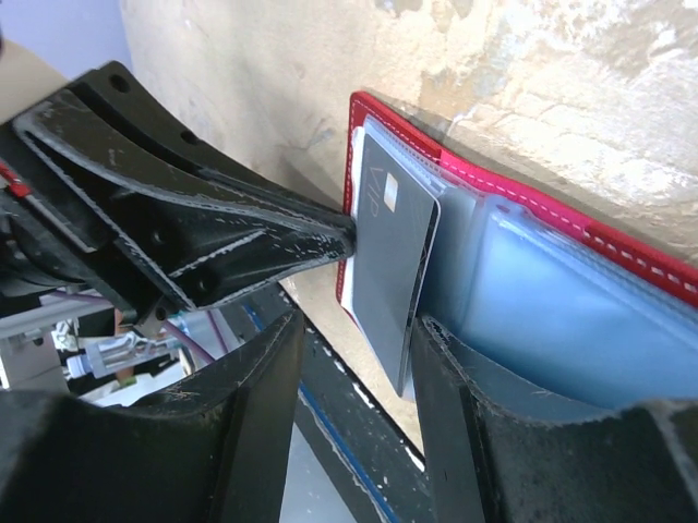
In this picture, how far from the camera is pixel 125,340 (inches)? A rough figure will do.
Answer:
27 inches.
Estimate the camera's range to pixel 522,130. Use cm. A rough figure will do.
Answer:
11 centimetres.
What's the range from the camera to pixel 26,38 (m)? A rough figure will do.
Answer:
0.51 metres.
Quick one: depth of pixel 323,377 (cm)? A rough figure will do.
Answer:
27 centimetres.
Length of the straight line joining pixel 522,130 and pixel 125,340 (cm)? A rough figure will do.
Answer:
74 centimetres.
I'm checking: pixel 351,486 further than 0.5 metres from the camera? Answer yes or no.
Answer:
No.
